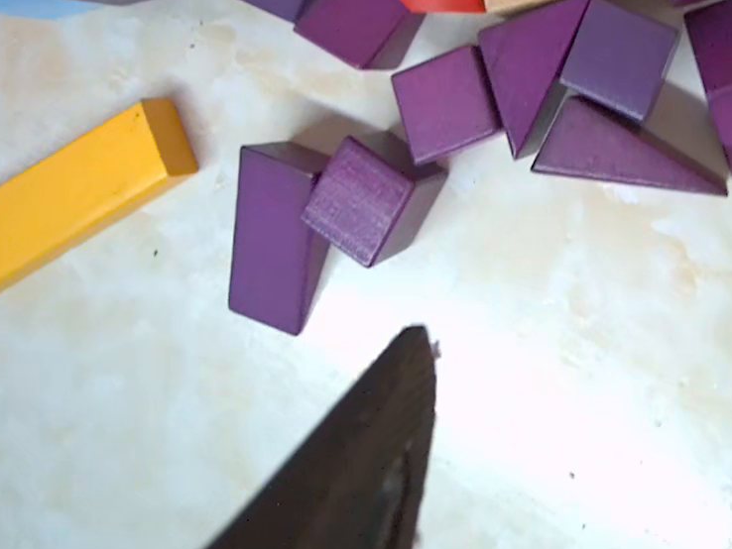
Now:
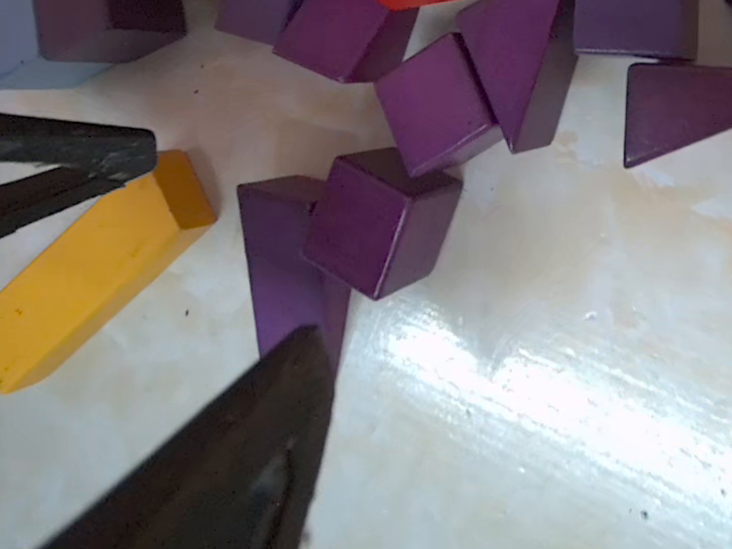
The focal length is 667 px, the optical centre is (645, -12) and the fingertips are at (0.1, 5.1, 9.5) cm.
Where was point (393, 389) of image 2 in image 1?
[357, 347]
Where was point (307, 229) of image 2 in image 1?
[307, 196]
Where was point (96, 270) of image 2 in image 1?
[73, 202]
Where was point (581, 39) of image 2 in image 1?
[573, 68]
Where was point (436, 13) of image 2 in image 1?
[454, 22]
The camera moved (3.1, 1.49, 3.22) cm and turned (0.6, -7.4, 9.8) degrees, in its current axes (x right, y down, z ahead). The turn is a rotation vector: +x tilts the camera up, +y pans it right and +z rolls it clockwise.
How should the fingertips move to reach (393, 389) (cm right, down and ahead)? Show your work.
Same point in image 1: (357, 347)
Lens distortion: small
Corrected for the turn = (357, 347) rotated by (-0.6, 7.4, -9.8) degrees = (515, 377)
Parallax in x = 515 − 393 = 122 px
Pixels from centre = 515 − 645 = -130 px
Depth = (focal length × move right − pixels from centre × move ahead) / parallax = (667 × 3.1 − (-130) × 3.22) / 122 = (2067.7 − (-418.6)) / 122 = 2486.3 / 122 = 20.4 cm
Right of the camera ≈ -7.8 cm
Down from the camera ≈ 11.5 cm
From the fingertips = (right, down, depth) − fingertips = (-7.8, 11.5, 20.4) − (0.1, 5.1, 9.5) = (-7.9, 6.4, 10.9) cm
If I closed now, would that point be between the fingertips? no
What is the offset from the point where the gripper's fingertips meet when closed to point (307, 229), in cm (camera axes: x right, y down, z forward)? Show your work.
Same point in image 1: (307, 196)
Lens distortion: small
Corrected for the turn = (307, 196) rotated by (-0.6, 7.4, -9.8) degrees = (446, 238)
Parallax in x = 446 − 307 = 139 px
Pixels from centre = 446 − 645 = -199 px
Depth = (focal length × move right − pixels from centre × move ahead) / parallax = (667 × 3.1 − (-199) × 3.22) / 139 = (2067.7 − (-640.78)) / 139 = 2708.48 / 139 = 19.5 cm
Right of the camera ≈ -9.9 cm
Down from the camera ≈ 6.6 cm
From the fingertips = (right, down, depth) − fingertips = (-9.9, 6.6, 19.5) − (0.1, 5.1, 9.5) = (-10.0, 1.5, 10.0) cm
If I closed now, would that point be between the fingertips? no
